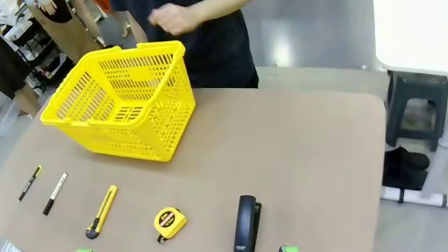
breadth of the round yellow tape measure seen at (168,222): 0.062 m
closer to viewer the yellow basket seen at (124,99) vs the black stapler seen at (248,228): the black stapler
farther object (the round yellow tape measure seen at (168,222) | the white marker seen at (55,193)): the white marker
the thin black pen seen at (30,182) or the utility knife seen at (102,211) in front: the utility knife
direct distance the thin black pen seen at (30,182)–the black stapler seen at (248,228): 0.733 m
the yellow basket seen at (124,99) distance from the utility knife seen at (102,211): 0.372 m
